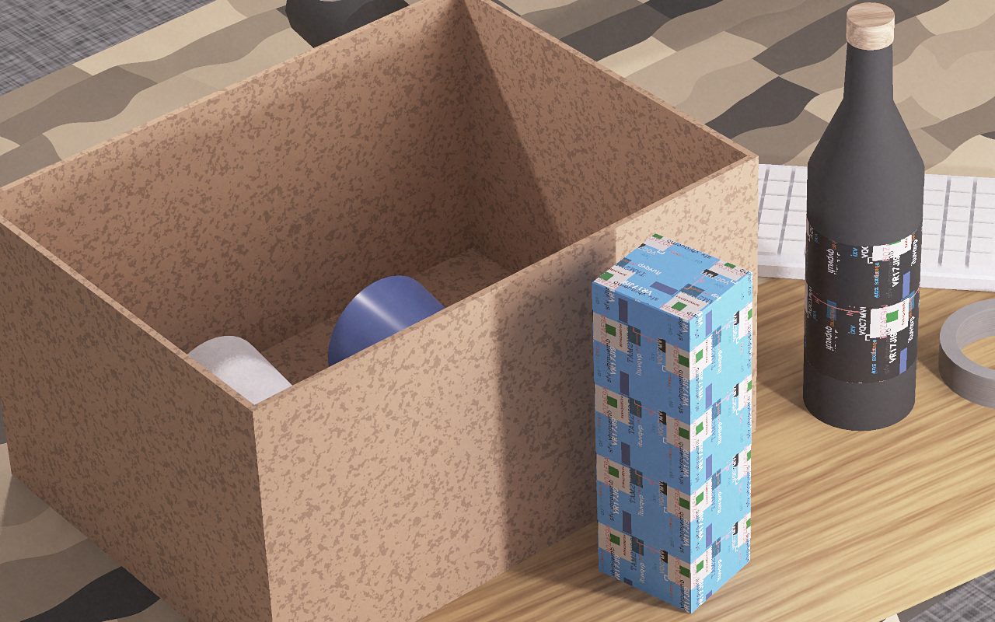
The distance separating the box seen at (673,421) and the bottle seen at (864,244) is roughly 0.22 meters.
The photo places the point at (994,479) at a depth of 2.29 meters.
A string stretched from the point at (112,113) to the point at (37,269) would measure 0.55 meters.
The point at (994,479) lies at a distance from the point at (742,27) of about 0.60 meters.
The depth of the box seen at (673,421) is 2.11 meters.
